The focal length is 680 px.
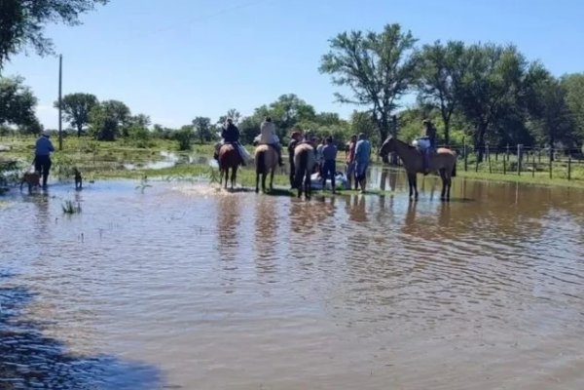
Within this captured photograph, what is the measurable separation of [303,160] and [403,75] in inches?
1711

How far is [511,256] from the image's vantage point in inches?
439

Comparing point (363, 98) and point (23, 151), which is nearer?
point (23, 151)

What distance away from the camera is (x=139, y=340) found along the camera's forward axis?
616cm

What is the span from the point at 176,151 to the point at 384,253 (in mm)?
59039

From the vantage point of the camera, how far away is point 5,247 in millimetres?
10312

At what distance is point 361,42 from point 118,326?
191ft

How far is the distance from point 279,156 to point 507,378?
16845 mm

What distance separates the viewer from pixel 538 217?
1720cm

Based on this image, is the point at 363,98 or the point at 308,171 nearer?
the point at 308,171

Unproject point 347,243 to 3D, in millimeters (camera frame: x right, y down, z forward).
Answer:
(985, 848, 11898)

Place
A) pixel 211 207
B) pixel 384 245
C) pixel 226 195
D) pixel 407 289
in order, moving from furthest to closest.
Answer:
pixel 226 195 → pixel 211 207 → pixel 384 245 → pixel 407 289

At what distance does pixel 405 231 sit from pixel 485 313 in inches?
247

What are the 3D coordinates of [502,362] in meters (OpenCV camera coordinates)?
(1.85, 1.46, 5.93)

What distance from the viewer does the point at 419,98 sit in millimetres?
62812

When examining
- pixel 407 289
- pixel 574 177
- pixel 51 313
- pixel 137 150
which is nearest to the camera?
pixel 51 313

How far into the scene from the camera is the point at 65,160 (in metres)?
35.3

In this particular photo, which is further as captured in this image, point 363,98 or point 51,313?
point 363,98

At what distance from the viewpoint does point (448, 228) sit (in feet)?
47.3

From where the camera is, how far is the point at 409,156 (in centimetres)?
2148

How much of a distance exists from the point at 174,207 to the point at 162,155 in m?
38.6

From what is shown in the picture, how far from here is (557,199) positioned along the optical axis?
2362 cm

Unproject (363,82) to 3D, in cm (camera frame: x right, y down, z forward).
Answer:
(660, -1038, 6241)
